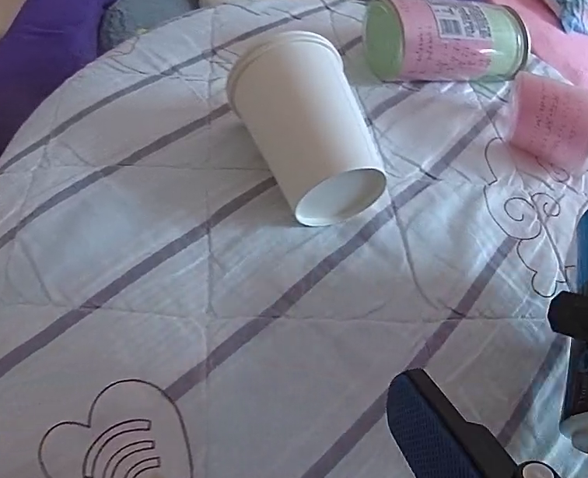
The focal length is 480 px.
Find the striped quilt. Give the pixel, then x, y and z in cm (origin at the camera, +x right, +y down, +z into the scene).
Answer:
[197, 307], at (-4.6, 3.3, 22.4)

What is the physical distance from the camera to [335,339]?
0.740 ft

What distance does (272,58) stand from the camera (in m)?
0.251

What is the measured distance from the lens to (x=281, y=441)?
0.193 m

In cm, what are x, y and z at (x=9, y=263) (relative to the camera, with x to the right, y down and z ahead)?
(-14.8, 1.3, 22.0)

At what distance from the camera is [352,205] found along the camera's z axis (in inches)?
10.43

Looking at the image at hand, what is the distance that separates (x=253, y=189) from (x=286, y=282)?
0.207 feet

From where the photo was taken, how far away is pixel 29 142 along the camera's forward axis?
0.279 m

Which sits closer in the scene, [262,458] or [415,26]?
[262,458]

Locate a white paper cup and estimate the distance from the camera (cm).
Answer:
(306, 128), 23.8 cm

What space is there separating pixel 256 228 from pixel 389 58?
17.9 centimetres

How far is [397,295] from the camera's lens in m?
0.246

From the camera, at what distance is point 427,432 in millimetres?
97

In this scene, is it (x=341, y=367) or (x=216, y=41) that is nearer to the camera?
(x=341, y=367)

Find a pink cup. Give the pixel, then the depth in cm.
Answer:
(554,121), 29.8 cm

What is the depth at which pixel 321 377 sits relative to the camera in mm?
213

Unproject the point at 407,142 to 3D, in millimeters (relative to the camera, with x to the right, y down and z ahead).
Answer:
(80, -65, 320)

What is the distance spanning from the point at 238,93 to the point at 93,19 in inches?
23.70

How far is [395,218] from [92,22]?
0.667 m

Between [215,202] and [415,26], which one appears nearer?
[215,202]
